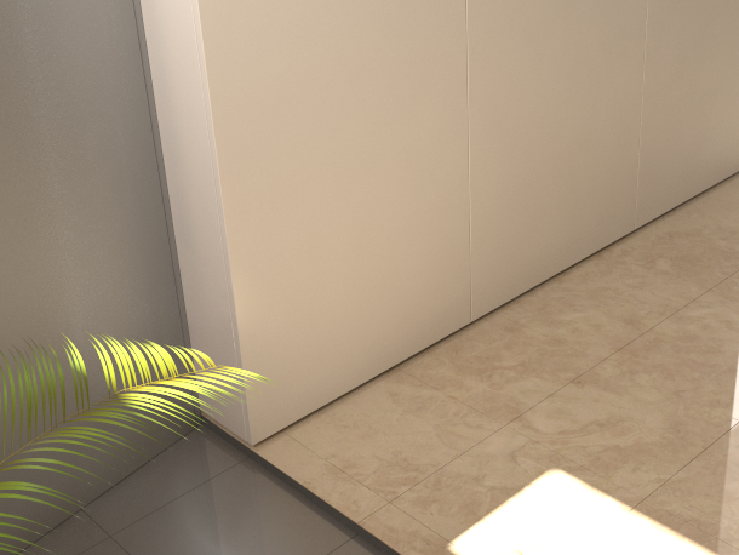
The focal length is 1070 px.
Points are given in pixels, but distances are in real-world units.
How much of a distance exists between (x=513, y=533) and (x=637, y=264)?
1313mm

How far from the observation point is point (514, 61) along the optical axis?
289 centimetres

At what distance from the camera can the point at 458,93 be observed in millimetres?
2772

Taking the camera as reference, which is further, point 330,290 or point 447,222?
point 447,222

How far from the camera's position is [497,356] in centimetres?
298

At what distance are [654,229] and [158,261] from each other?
1811mm

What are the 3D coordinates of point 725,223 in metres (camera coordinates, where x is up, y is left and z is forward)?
(0.18, -1.18, 3.63)

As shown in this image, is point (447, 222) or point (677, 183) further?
point (677, 183)

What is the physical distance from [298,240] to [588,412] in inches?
33.6

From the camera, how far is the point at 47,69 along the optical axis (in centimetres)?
215

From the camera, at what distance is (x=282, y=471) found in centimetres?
259

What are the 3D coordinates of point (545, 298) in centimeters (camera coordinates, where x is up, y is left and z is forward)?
(-6, -53, 325)

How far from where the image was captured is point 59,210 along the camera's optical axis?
2264 millimetres

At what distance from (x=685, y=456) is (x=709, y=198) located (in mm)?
1499

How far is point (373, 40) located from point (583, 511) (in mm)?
1169

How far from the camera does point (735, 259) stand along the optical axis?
3.40 meters

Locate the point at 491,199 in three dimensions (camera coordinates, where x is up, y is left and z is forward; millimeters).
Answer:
(219, -339, 3006)

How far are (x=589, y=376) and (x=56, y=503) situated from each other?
4.55 ft

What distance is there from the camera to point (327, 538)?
7.93 ft

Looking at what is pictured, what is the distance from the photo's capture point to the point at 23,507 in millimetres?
2395

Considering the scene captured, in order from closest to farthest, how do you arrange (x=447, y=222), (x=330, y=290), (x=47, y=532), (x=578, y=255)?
1. (x=47, y=532)
2. (x=330, y=290)
3. (x=447, y=222)
4. (x=578, y=255)

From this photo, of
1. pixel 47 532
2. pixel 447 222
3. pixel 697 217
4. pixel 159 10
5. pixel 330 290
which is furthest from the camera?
pixel 697 217

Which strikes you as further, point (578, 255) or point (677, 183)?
point (677, 183)
